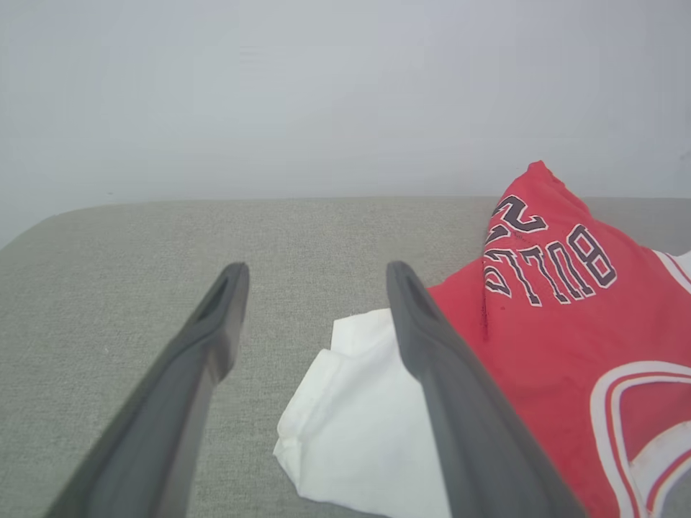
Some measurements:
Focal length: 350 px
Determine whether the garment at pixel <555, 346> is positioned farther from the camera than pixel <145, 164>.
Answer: No
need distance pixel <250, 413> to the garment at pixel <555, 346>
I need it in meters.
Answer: About 0.224 meters
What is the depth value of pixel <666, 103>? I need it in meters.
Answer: About 0.619 meters
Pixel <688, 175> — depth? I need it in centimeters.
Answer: About 71.3 centimeters
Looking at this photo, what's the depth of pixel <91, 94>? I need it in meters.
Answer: About 0.502 meters
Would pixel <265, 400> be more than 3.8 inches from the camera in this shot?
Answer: Yes
